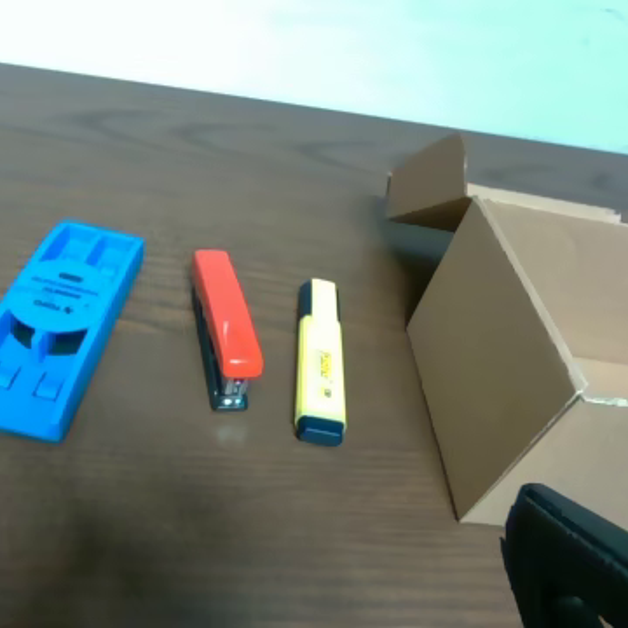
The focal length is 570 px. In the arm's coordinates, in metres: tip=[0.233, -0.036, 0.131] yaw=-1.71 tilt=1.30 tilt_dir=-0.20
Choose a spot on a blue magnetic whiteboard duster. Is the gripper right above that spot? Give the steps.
Blue magnetic whiteboard duster: pixel (25, 368)
Where the gripper would land: below the image
Error right in the image: about -0.080 m
Error up in the image: about 0.137 m
Image right, in the arm's axes = (cos(yaw), sin(yaw)) = (cos(-1.71), sin(-1.71)) = (-0.139, -0.990)
Image up, in the arm's axes = (-sin(yaw), cos(yaw)) = (0.990, -0.139)
Move = error right * image right + error up * image up = -0.080 * (-0.139, -0.990) + 0.137 * (0.990, -0.139) = (0.147, 0.060) m
New position = tip + move = (0.233, -0.036) + (0.147, 0.060) = (0.380, 0.024) m
Length of the move = sqrt(0.147^2 + 0.060^2) = 0.159 m
Lined up (within 0.02 m)? 0.159 >= 0.02, so no
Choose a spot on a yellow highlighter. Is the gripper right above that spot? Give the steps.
Yellow highlighter: pixel (320, 375)
Where the gripper would land: below the image
Error right in the image: about 0.067 m
Error up in the image: about 0.154 m
Image right, in the arm's axes = (cos(yaw), sin(yaw)) = (cos(-1.71), sin(-1.71)) = (-0.139, -0.990)
Image up, in the arm's axes = (-sin(yaw), cos(yaw)) = (0.990, -0.139)
Move = error right * image right + error up * image up = 0.067 * (-0.139, -0.990) + 0.154 * (0.990, -0.139) = (0.143, -0.088) m
New position = tip + move = (0.233, -0.036) + (0.143, -0.088) = (0.376, -0.124) m
Length of the move = sqrt(0.143^2 + (-0.088)^2) = 0.168 m
Lined up (within 0.02 m)? 0.168 >= 0.02, so no
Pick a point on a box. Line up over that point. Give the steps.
Box: pixel (604, 323)
Where the gripper would land: below the image
Error right in the image: about 0.240 m
Error up in the image: about 0.198 m
Image right, in the arm's axes = (cos(yaw), sin(yaw)) = (cos(-1.71), sin(-1.71)) = (-0.139, -0.990)
Image up, in the arm's axes = (-sin(yaw), cos(yaw)) = (0.990, -0.139)
Move = error right * image right + error up * image up = 0.240 * (-0.139, -0.990) + 0.198 * (0.990, -0.139) = (0.163, -0.265) m
New position = tip + move = (0.233, -0.036) + (0.163, -0.265) = (0.396, -0.301) m
Length of the move = sqrt(0.163^2 + (-0.265)^2) = 0.311 m
Lined up to begin with (within 0.02 m)? 0.311 >= 0.02, so no
